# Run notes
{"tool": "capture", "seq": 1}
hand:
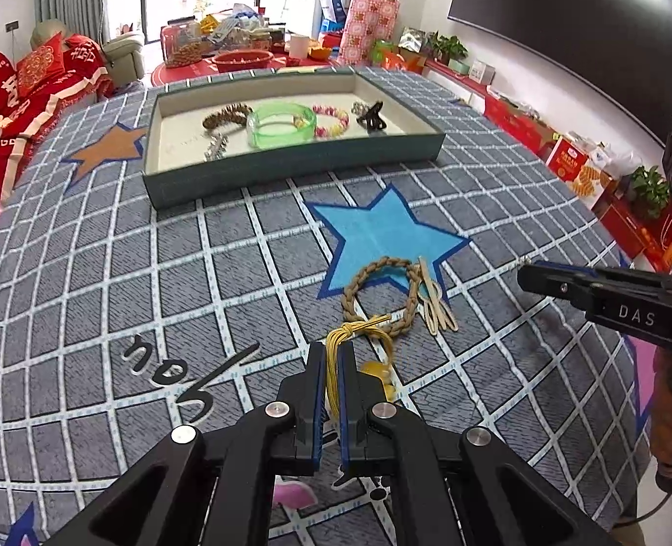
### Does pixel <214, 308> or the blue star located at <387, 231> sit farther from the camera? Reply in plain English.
Comparing the blue star located at <387, 231> and pixel <214, 308>, the more distant object is the blue star located at <387, 231>.

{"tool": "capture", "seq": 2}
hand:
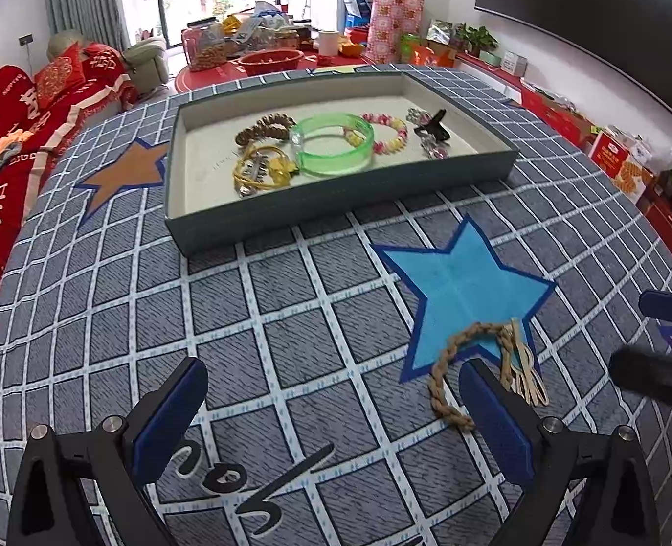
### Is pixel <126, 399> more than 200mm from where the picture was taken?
No.

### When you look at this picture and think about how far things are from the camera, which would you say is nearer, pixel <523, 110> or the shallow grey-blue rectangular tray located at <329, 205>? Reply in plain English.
Of pixel <523, 110> and the shallow grey-blue rectangular tray located at <329, 205>, the shallower in depth is the shallow grey-blue rectangular tray located at <329, 205>.

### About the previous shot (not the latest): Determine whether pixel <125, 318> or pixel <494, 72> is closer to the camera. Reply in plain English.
Between pixel <125, 318> and pixel <494, 72>, the one more in the foreground is pixel <125, 318>.

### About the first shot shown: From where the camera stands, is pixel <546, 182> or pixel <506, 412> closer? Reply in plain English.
Of the two, pixel <546, 182> and pixel <506, 412>, the one nearest the camera is pixel <506, 412>.

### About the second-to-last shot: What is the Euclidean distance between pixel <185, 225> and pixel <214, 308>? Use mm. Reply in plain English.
Measured point to point, pixel <185, 225> and pixel <214, 308> are 79mm apart.

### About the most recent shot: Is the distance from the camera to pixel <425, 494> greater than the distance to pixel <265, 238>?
No.

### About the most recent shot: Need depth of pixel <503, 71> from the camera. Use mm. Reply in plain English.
Measured from the camera, pixel <503, 71> is 1524mm away.

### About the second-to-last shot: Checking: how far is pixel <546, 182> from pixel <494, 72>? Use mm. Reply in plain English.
The estimated distance from pixel <494, 72> to pixel <546, 182> is 2051mm.

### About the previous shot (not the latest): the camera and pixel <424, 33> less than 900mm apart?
No.

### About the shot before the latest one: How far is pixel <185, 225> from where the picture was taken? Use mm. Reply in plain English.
Pixel <185, 225> is at a depth of 203mm.

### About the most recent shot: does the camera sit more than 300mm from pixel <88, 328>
No.

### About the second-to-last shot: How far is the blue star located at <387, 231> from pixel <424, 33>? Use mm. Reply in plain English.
Straight-line distance, the blue star located at <387, 231> to pixel <424, 33>: 2803mm.

